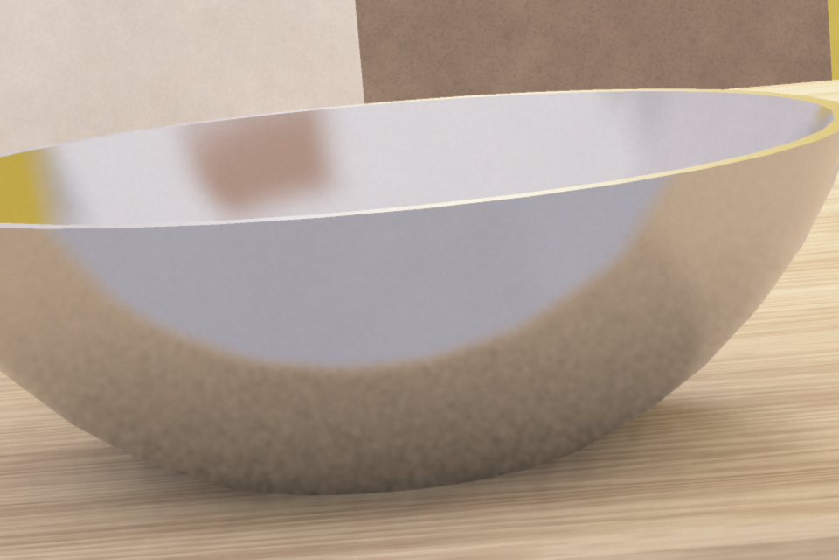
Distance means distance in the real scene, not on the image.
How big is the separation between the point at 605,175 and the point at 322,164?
0.169ft

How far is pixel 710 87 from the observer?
3.243 m

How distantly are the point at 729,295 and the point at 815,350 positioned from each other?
0.276 feet

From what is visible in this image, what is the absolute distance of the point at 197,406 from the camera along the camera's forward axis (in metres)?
0.306

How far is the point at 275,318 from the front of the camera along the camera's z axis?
0.291 metres

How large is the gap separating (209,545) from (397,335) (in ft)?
0.134

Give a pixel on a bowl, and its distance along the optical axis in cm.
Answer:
(403, 292), 28.8 cm

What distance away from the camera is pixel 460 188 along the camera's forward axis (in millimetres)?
415

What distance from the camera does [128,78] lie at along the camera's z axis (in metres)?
0.556

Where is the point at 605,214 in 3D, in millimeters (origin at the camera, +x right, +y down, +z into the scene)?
(23, -8, 291)

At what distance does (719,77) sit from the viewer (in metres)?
3.240

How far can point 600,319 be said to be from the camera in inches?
11.83

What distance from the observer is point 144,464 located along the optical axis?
35.7 centimetres

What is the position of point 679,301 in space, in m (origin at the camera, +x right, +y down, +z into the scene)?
(0.034, 0.003, 0.307)

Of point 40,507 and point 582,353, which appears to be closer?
point 582,353

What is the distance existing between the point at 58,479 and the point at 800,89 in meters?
0.519

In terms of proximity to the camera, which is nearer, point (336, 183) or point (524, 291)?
point (524, 291)

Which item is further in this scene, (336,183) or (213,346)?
(336,183)
